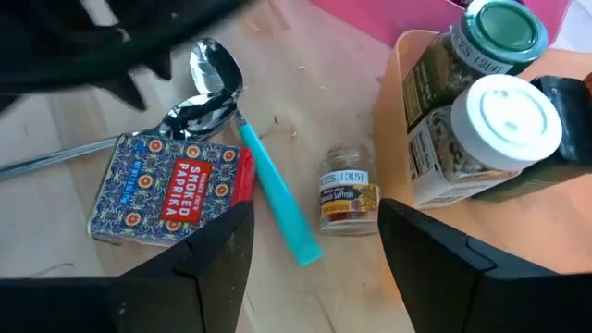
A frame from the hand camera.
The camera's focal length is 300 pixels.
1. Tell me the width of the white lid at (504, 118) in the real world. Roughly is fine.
approx. 45 mm
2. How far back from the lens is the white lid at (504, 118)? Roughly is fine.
approx. 134 mm
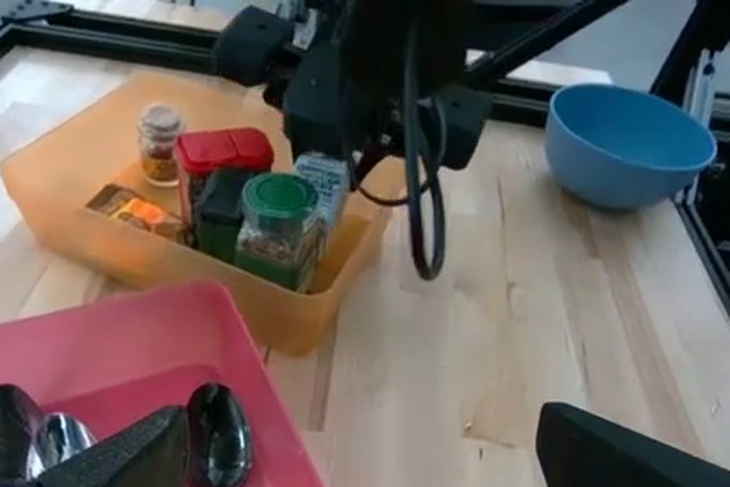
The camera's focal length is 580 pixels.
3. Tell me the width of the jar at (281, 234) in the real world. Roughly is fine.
approx. 52 mm
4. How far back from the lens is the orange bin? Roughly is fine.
approx. 468 mm
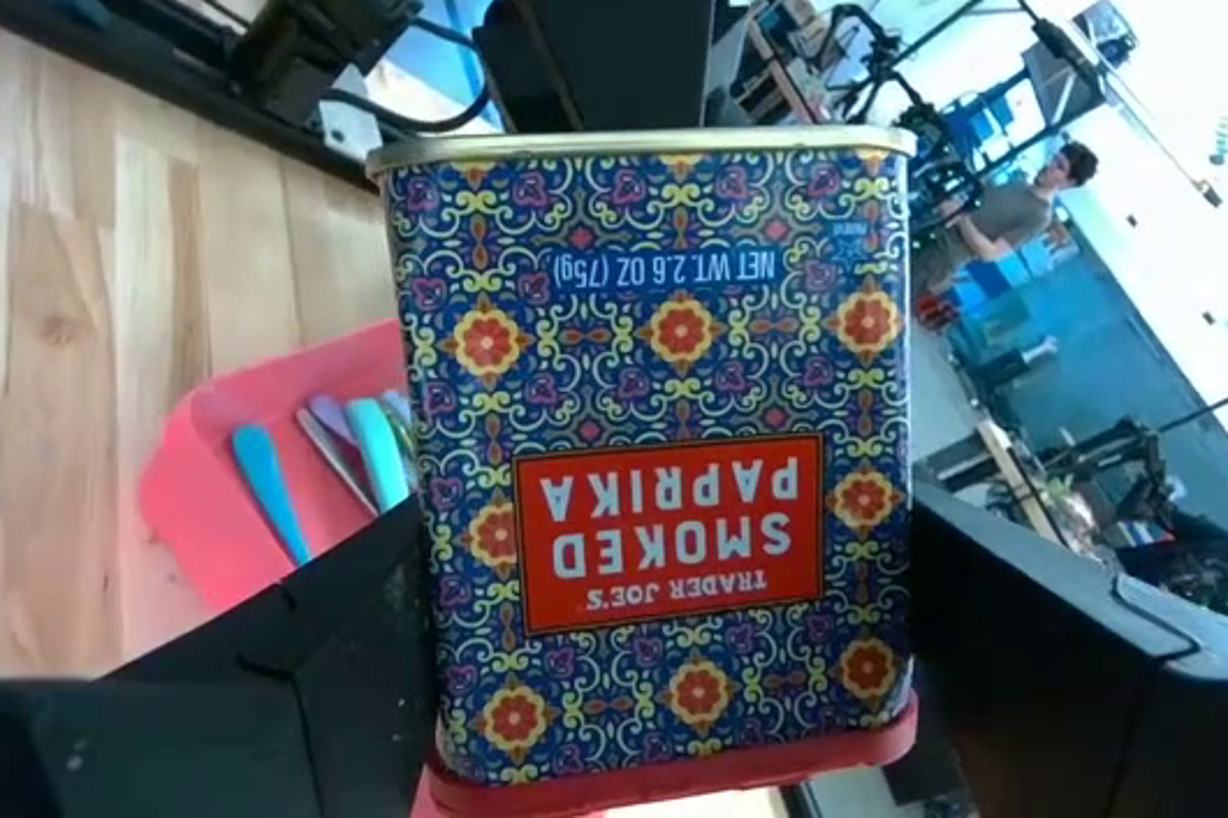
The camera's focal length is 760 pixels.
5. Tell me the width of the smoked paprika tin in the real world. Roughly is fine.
approx. 57 mm
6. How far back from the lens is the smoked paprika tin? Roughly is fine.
approx. 83 mm
